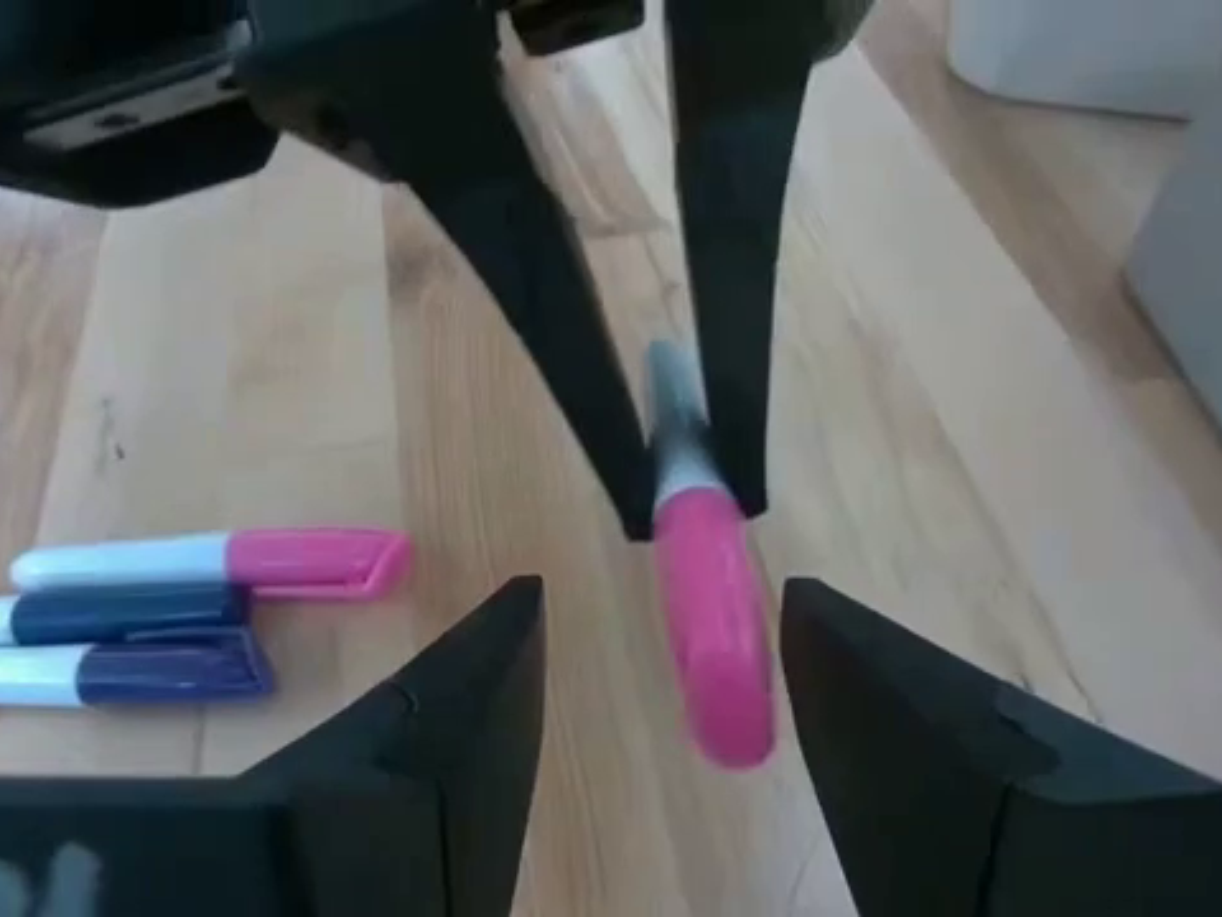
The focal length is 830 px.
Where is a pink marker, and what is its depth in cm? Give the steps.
Position in the image: (337, 564)
Opposite edges: (14, 564), (406, 564)
Size in pixels = 406 - 14 = 392 px
Physical size ≈ 8.5 cm
Distance = focal length · physical size / size in pixels = 830 · 8.5 / 392 = 18.0 cm
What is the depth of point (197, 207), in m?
0.260
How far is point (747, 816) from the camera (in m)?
0.150
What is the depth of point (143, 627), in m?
0.169
